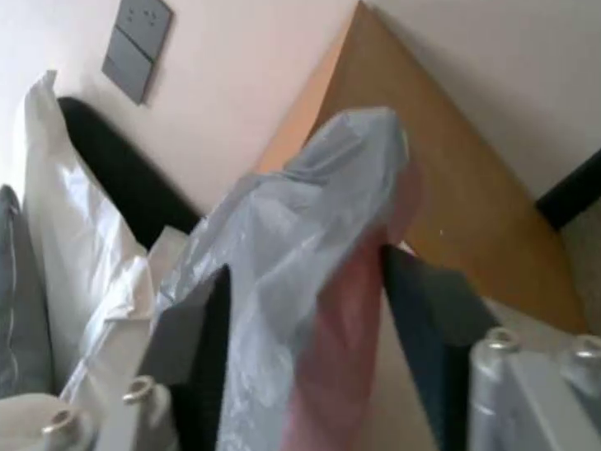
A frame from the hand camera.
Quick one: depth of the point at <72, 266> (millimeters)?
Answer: 733 millimeters
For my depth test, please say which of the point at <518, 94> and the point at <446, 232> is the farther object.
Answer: the point at <518, 94>
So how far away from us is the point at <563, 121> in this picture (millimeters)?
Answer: 639 millimeters
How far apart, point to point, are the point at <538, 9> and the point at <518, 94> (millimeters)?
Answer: 96 millimeters
